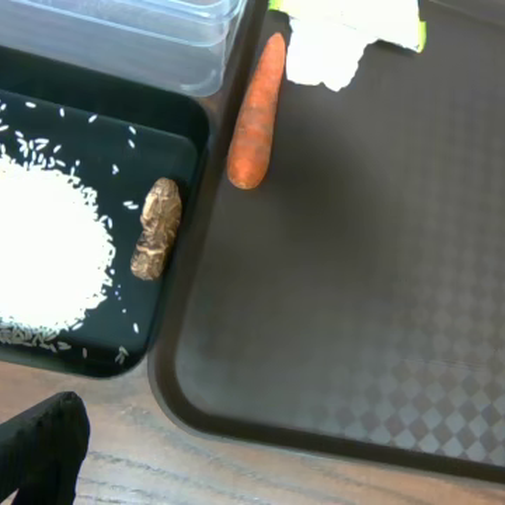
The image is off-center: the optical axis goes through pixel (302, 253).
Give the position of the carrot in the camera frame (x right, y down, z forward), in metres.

(-0.036, -0.093, 0.340)

